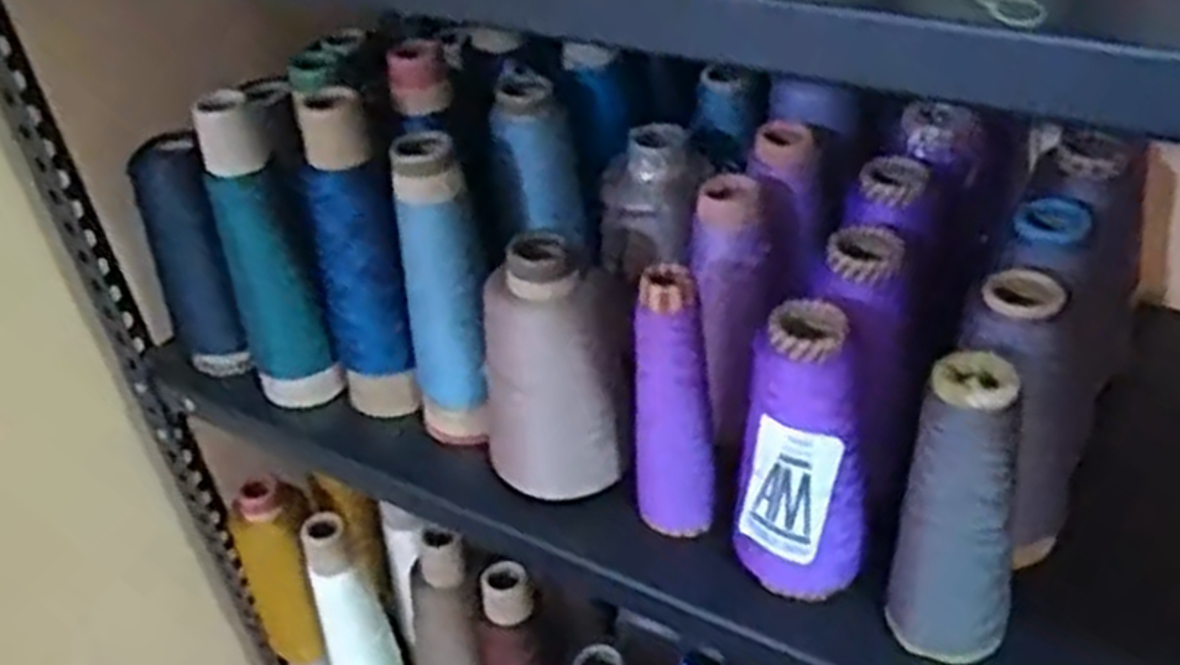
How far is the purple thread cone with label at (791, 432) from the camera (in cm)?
62.8
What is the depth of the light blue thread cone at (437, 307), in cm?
73.7
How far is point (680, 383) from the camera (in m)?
0.651
